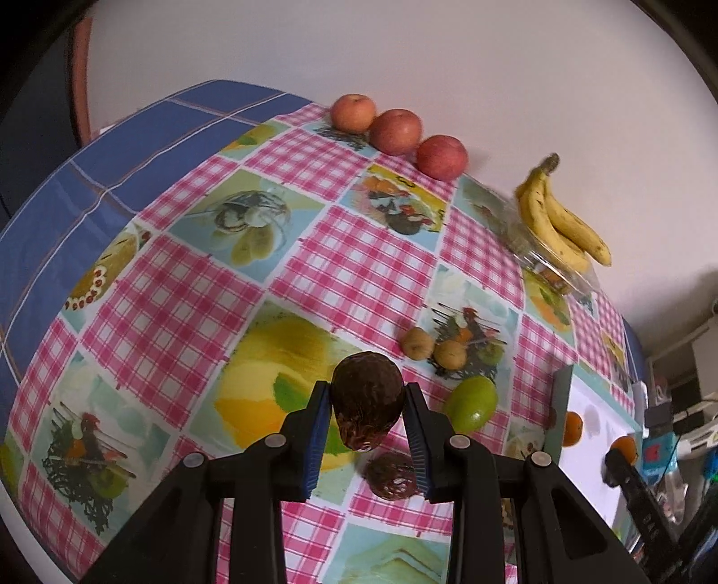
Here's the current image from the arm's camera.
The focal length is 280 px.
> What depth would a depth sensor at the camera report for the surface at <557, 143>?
301 millimetres
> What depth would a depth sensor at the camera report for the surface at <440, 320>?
250 millimetres
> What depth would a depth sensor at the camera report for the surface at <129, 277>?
169 millimetres
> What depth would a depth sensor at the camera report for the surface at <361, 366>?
108 millimetres
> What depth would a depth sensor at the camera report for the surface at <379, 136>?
338 millimetres
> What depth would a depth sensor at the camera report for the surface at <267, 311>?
200 millimetres
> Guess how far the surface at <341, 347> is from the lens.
208 millimetres
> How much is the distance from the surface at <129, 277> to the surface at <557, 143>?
587 millimetres
